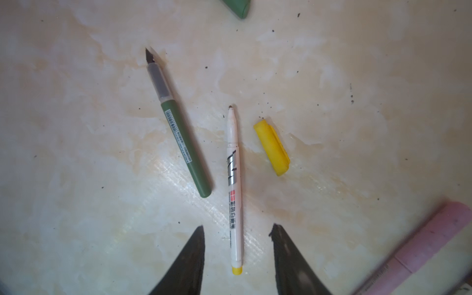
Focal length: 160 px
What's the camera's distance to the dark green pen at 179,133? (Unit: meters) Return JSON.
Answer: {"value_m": 0.131}
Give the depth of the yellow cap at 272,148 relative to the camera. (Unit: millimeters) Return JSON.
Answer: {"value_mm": 126}
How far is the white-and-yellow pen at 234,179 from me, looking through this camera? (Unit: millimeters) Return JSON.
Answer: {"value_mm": 132}
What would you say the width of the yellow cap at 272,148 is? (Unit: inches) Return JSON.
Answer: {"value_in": 0.6}
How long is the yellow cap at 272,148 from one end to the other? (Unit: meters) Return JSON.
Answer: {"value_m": 0.041}
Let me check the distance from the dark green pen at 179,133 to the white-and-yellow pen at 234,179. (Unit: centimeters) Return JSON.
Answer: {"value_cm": 5.6}
